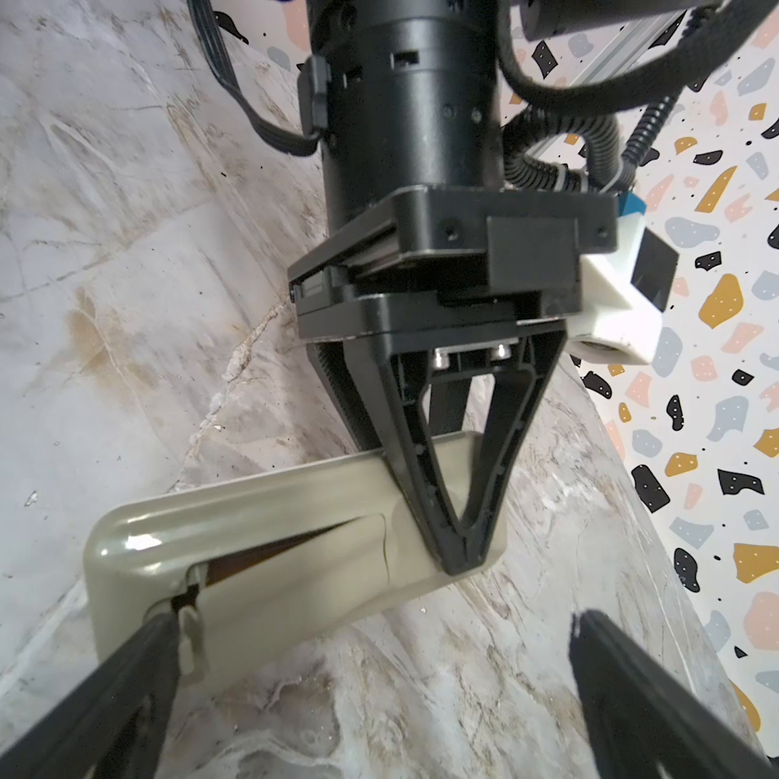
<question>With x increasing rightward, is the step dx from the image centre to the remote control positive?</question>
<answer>no</answer>
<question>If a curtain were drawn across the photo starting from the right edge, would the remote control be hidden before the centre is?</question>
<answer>no</answer>
